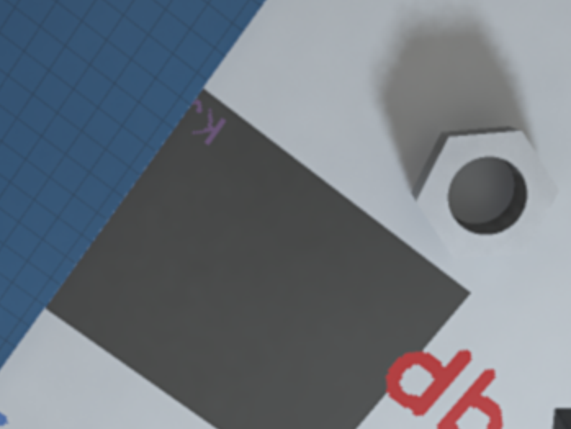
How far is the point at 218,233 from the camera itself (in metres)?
0.238

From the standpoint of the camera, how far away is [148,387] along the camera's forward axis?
9.75 inches

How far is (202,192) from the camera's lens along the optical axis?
0.775 ft

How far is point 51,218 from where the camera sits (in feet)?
0.783

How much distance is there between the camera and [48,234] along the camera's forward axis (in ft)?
0.786

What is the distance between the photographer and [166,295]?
242 mm

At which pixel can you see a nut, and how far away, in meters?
(512, 218), 0.219 meters

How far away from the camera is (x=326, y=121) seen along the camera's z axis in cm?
23.1

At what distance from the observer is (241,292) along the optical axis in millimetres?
241
